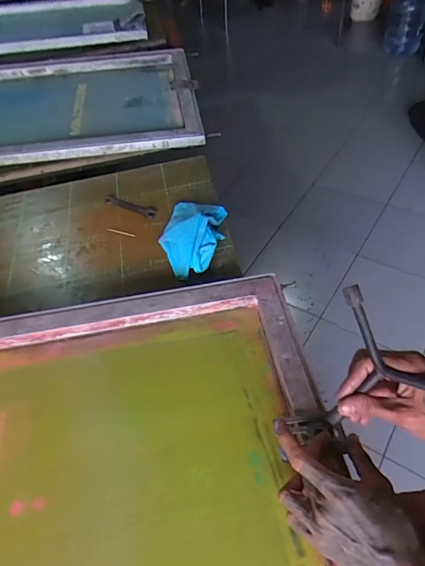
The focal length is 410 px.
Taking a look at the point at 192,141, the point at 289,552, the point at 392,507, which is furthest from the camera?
the point at 192,141

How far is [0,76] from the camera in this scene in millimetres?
1115

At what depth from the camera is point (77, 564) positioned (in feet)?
1.403

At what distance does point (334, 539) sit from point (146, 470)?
0.215 meters

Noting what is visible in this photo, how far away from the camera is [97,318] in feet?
1.955

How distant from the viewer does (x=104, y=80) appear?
111.1cm

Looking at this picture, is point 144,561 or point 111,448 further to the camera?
point 111,448

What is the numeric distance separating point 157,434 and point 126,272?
300mm

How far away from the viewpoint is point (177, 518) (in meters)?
0.449

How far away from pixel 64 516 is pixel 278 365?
0.305m

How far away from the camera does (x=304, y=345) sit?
1530 mm

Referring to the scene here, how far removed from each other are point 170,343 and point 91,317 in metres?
0.122

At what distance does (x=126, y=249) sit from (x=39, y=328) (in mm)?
213

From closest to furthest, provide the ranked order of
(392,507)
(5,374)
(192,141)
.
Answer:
1. (392,507)
2. (5,374)
3. (192,141)

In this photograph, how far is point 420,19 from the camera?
2215mm

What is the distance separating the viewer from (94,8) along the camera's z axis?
53.75 inches

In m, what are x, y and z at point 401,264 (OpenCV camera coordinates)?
(0.821, -0.079, 1.773)

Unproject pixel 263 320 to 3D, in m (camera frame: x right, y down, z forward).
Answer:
(0.075, 0.054, 0.592)

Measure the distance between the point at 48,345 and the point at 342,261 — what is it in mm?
1748

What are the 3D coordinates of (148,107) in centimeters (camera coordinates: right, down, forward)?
(-16.3, -44.5, 103.3)

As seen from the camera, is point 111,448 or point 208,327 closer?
point 111,448

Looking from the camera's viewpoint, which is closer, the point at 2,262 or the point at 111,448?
the point at 111,448

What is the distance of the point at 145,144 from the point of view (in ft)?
2.948
